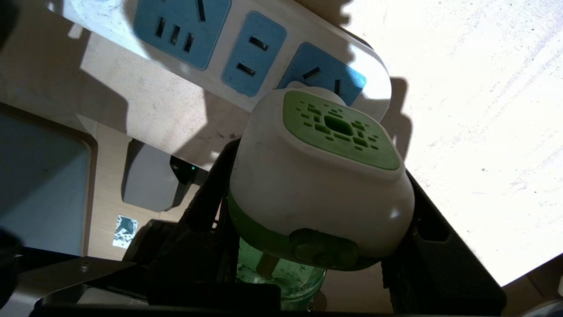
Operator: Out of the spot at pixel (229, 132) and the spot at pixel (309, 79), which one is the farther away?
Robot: spot at pixel (229, 132)
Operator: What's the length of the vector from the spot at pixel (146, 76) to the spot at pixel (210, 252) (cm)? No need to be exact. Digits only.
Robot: 13
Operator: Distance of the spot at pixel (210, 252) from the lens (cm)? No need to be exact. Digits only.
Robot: 8
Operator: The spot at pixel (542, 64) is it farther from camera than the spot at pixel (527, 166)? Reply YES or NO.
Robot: NO
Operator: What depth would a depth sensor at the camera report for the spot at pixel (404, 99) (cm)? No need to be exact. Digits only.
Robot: 15
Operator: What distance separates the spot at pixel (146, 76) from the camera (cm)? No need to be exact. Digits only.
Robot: 16
